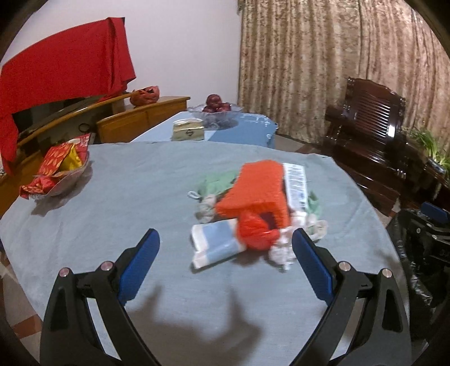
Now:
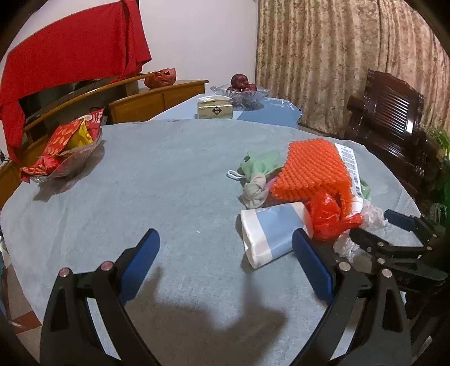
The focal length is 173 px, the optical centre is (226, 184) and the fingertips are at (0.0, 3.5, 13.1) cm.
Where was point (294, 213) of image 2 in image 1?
[228, 228]
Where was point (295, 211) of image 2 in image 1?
[229, 226]
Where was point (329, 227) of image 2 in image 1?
[255, 239]
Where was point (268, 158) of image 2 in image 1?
[221, 179]
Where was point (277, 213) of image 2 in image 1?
[217, 228]
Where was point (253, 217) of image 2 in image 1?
[200, 231]
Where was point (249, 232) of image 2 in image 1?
[196, 242]
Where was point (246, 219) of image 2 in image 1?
[196, 232]
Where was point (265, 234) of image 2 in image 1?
[208, 244]
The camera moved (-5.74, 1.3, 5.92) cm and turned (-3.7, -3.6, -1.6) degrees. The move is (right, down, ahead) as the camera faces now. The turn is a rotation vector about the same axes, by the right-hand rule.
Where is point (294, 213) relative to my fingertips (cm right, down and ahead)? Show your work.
In image 1: (228, 228)
Lens distortion: too large to triangulate
Estimated depth ≈ 17.9 cm
Right of the camera ≈ 7.5 cm
Down from the camera ≈ 3.2 cm
From the fingertips = (right, down, depth) − fingertips = (7.5, 3.2, 17.9) − (0.0, 3.5, 13.1) = (7.5, -0.3, 4.8) cm
Between the fingers? no
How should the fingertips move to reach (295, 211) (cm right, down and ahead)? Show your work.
In image 1: (229, 226)
Lens distortion: too large to triangulate
Estimated depth ≈ 17.9 cm
Right of the camera ≈ 7.6 cm
Down from the camera ≈ 2.9 cm
From the fingertips = (right, down, depth) − fingertips = (7.6, 2.9, 17.9) − (0.0, 3.5, 13.1) = (7.6, -0.6, 4.8) cm
Between the fingers? no
